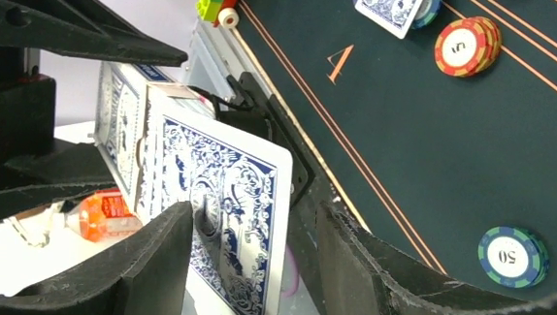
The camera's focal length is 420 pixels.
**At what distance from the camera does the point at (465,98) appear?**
about 0.319 m

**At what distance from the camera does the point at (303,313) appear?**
about 0.477 m

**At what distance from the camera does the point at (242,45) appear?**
about 0.594 m

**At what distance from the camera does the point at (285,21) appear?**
about 0.506 m

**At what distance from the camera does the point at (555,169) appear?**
about 0.270 m

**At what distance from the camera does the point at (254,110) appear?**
about 0.523 m

